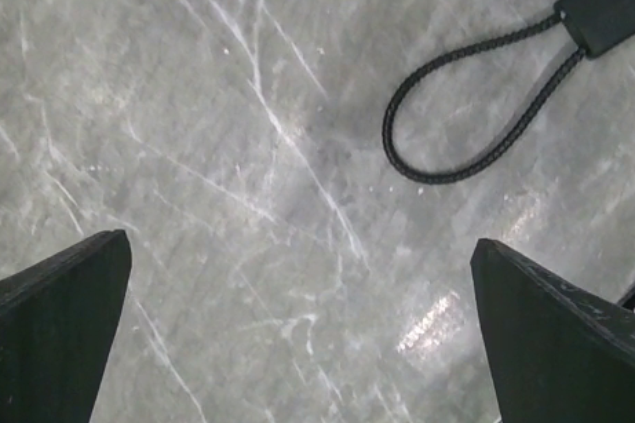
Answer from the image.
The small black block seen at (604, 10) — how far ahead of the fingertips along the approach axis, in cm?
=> That'd be 15.3 cm.
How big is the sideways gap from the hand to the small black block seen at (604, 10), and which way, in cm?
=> For the small black block seen at (604, 10): 13.3 cm to the right.
